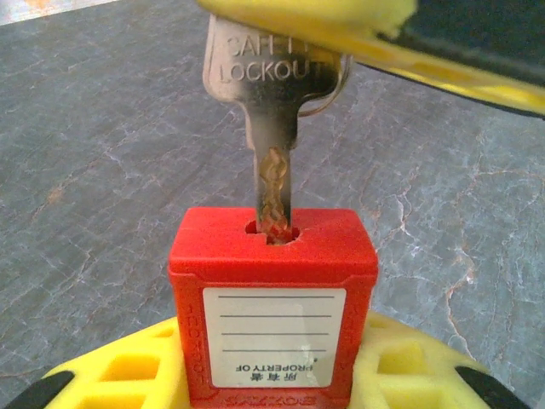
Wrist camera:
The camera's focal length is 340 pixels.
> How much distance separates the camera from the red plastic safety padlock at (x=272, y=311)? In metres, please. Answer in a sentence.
The distance between the lens and the red plastic safety padlock at (x=272, y=311) is 0.064 metres.
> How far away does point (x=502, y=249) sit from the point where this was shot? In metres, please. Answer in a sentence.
Point (x=502, y=249) sits 0.293 metres from the camera.
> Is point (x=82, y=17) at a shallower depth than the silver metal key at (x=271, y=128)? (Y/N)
N
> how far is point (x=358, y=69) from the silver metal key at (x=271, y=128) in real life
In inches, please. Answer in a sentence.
The distance separating the silver metal key at (x=271, y=128) and point (x=358, y=69) is roughly 17.8 inches.
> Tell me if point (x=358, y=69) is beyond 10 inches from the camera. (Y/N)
Y
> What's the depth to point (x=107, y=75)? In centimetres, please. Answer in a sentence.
The z-distance from the camera to point (x=107, y=75) is 40.8 centimetres.
